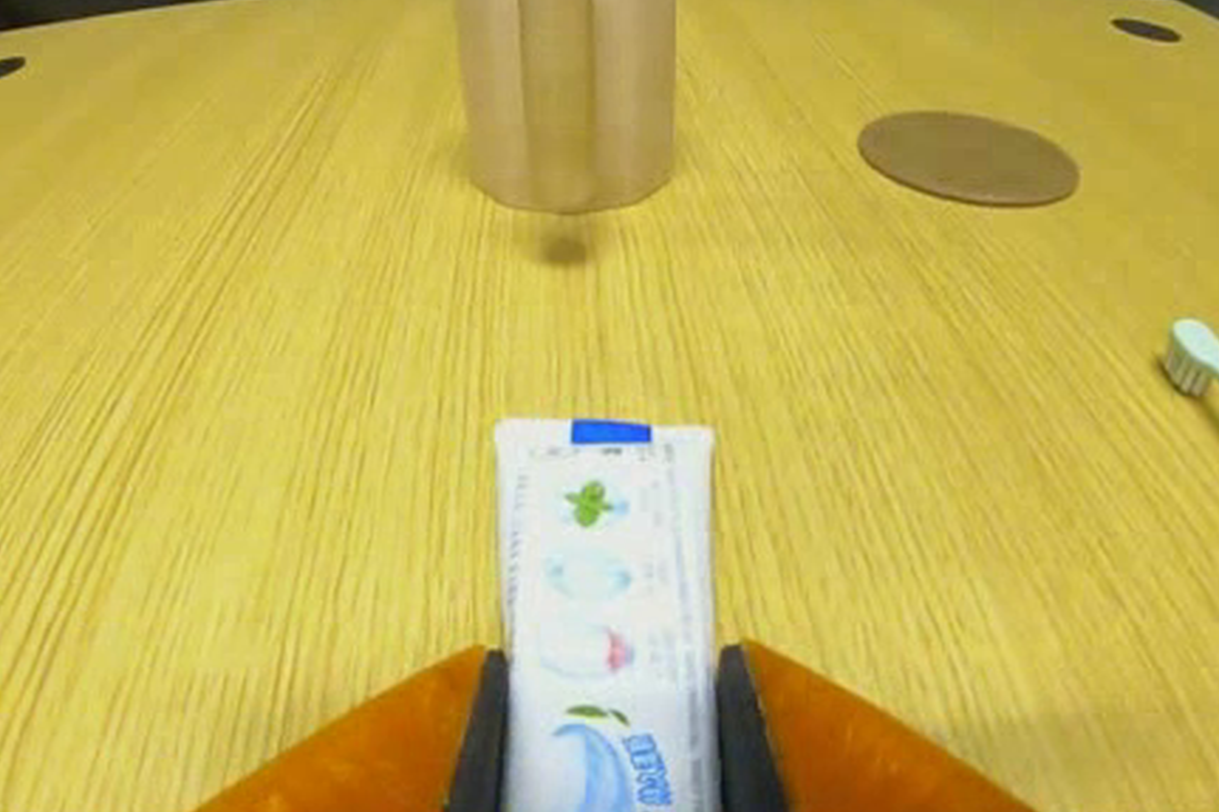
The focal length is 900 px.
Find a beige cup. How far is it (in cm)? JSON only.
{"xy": [561, 63], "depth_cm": 25.6}
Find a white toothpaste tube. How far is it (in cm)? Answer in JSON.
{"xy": [601, 680], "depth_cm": 12.6}
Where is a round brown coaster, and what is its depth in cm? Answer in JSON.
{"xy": [968, 159], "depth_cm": 33.1}
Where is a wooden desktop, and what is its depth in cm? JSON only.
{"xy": [7, 394], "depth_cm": 21.1}
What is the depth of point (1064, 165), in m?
0.332
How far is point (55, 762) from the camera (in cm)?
12.2
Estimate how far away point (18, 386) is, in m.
0.215
